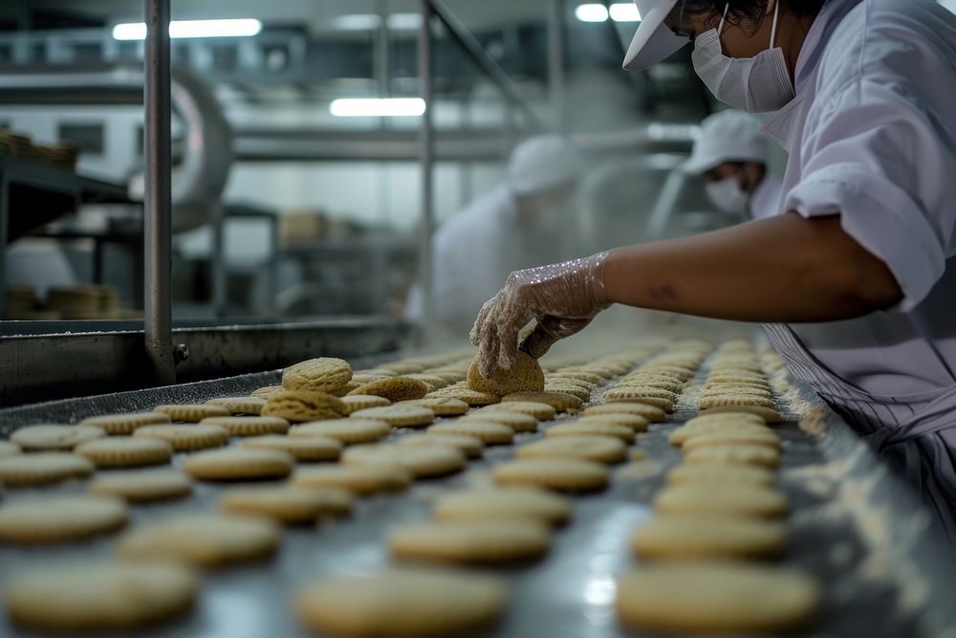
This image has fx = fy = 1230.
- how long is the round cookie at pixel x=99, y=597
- 0.078 metres.
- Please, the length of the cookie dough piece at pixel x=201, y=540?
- 0.075 metres.
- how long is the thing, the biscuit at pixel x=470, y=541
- 0.075 metres.
